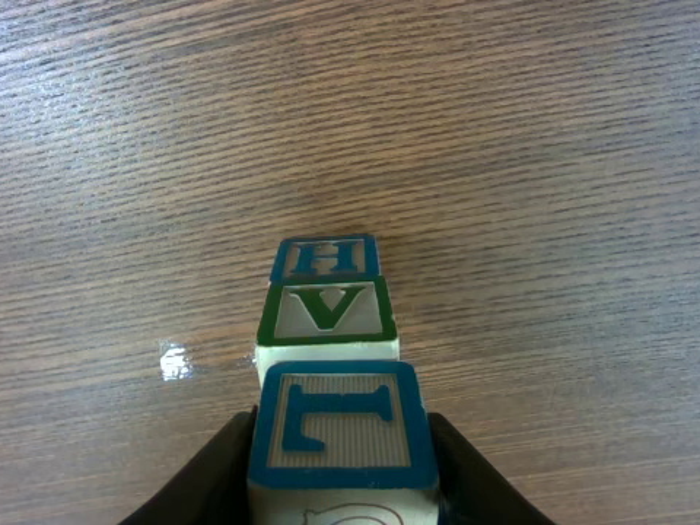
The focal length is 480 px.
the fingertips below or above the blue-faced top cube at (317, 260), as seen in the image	below
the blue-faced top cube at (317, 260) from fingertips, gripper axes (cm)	1 to the left / 2 up / 5 forward
